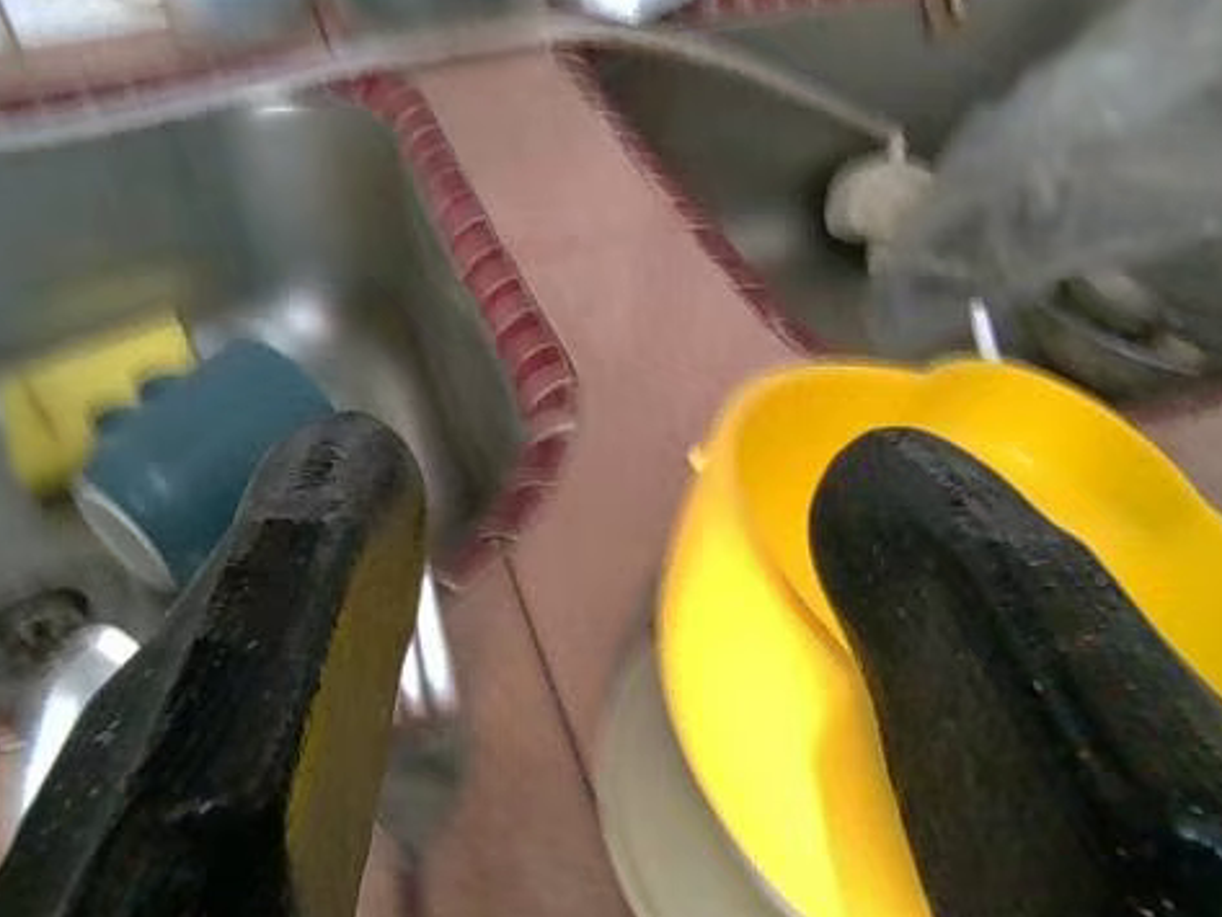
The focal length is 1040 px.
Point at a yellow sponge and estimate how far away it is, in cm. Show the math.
Position in the image: (89, 383)
Edges: (10, 461), (151, 317)
Size in pixels = sqrt((151 - 10)^2 + (461 - 317)^2) = 202 px
Physical size ≈ 9.8 cm
Distance = focal length * physical size / size in pixels = 1040 * 9.8 / 202 = 50.5 cm
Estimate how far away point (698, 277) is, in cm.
34.4
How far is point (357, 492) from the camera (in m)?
0.089
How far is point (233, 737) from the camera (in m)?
0.061
